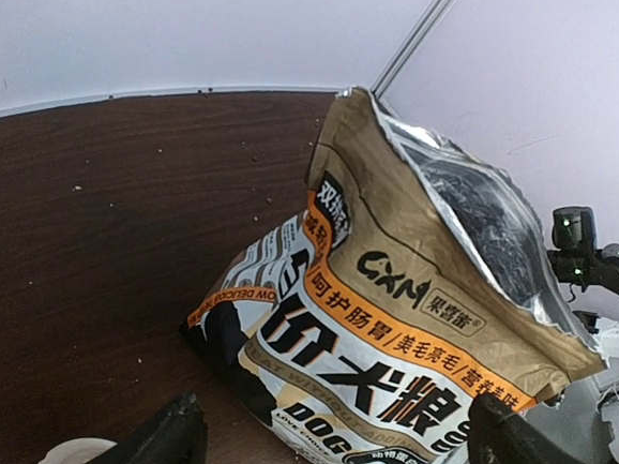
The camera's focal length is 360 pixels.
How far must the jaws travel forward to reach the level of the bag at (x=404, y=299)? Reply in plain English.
The remaining forward travel before the fingers are even with the bag is 73 mm.

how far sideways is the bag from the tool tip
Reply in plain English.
The arm's lateral step to align the jaws with the bag is 31 mm right.

